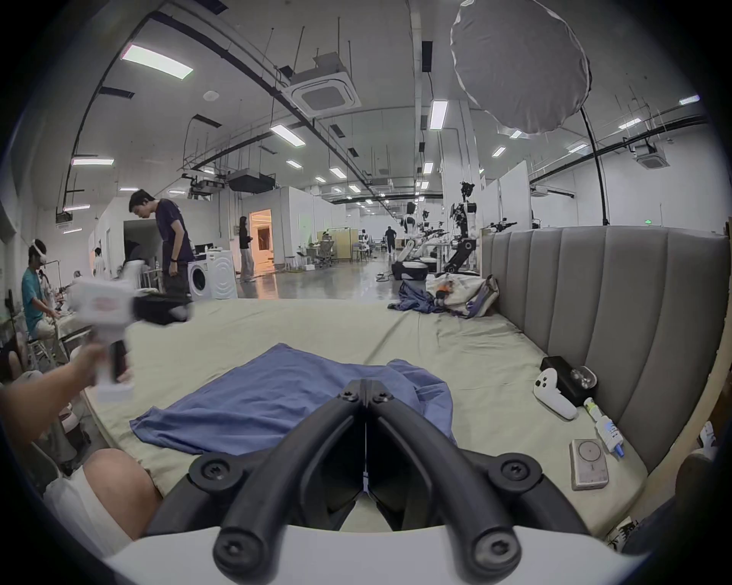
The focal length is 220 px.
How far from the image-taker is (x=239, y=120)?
4.067 m

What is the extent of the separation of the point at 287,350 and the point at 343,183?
312.99 inches

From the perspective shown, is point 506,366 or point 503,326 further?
point 503,326

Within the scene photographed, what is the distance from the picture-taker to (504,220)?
209.8 centimetres

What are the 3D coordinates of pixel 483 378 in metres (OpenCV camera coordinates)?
(0.267, 0.195, 0.423)

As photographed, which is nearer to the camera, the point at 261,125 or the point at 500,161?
the point at 261,125

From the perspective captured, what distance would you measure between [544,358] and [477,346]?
0.677 feet

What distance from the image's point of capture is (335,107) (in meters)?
2.860

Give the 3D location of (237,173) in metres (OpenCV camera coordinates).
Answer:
(-4.200, -3.892, 5.584)

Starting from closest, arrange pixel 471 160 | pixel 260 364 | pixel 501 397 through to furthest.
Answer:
pixel 501 397, pixel 260 364, pixel 471 160

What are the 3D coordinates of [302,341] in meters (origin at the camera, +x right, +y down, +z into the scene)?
(-0.211, 0.160, 0.687)

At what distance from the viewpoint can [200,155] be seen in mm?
4613

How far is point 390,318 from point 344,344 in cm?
28.0

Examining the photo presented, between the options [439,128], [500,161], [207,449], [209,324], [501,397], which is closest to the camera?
[207,449]

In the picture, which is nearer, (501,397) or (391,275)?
(501,397)

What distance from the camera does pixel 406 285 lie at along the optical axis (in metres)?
1.122

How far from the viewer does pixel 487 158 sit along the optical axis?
5518 mm

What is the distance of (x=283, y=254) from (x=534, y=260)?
24.232 feet

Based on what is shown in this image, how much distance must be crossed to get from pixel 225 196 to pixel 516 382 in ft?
29.350

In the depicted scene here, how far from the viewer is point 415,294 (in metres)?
1.046

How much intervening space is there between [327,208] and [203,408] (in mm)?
7896

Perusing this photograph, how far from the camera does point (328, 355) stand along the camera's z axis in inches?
23.18

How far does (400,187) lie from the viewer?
7.345 metres
